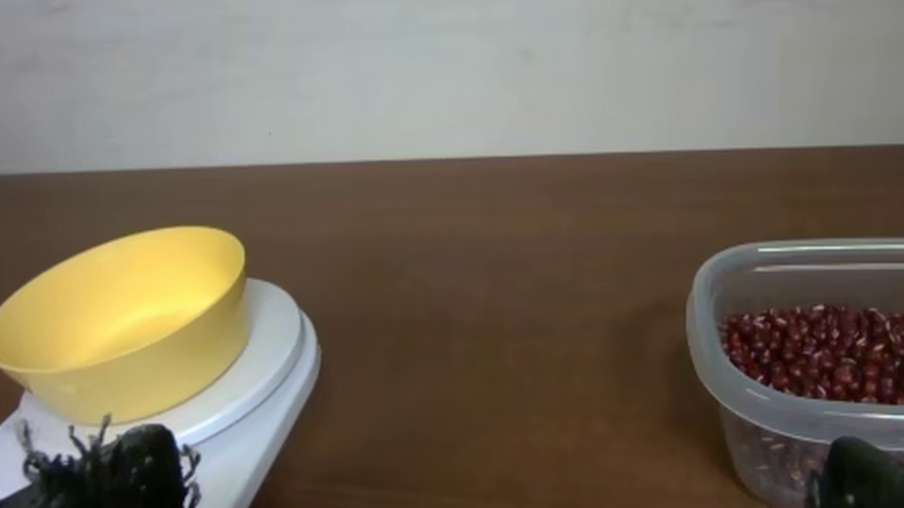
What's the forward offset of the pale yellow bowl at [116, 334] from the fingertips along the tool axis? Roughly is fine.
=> Still 234mm.
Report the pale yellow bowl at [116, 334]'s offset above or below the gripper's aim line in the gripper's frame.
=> It's 138mm down in the gripper's frame.
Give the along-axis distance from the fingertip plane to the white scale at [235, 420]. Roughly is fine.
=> Around 176mm forward.
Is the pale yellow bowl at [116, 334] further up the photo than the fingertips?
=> Yes.
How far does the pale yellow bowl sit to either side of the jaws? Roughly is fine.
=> Approximately 217mm to the left.
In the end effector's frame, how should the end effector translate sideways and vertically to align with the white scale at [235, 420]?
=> The gripper should go 130mm to the left and 147mm down.
